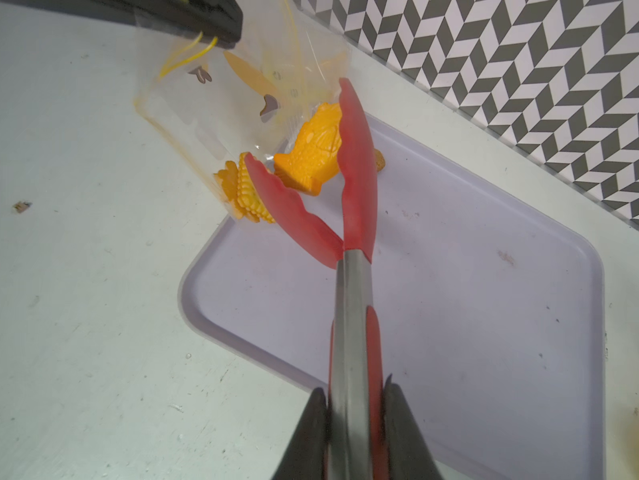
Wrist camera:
Estimate how far from the lens the lavender tray seen at x=475, y=291 is.
A: 18.0 cm
B: 28.2 cm
C: 44.2 cm
B
Point x=16, y=55 or point x=485, y=33: which one is farther away from the camera?
A: point x=485, y=33
B: point x=16, y=55
A
What's the depth of point x=357, y=406 in this frame?
A: 13.9 cm
B: 26.3 cm
C: 3.9 cm
D: 7.3 cm
D
Looking at this photo, what's the depth of point x=151, y=121?
A: 13.4 cm
B: 115.5 cm
C: 56.3 cm
D: 27.5 cm
D
What distance separates point x=536, y=99 from the camera?
A: 21.0 cm
B: 34.4 cm
C: 92.4 cm
D: 56.4 cm
B
Find the distance between point x=525, y=249 and the camera.
A: 19.5 cm
B: 7.3 cm
C: 31.8 cm
D: 12.0 cm
C
Now find how far the lavender tray seen at x=475, y=291 is from point x=505, y=87.
A: 15.3 cm
B: 26.5 cm
B
what depth is point x=505, y=87 at
A: 3.9 cm
B: 35.2 cm
C: 8.1 cm
D: 16.9 cm
B
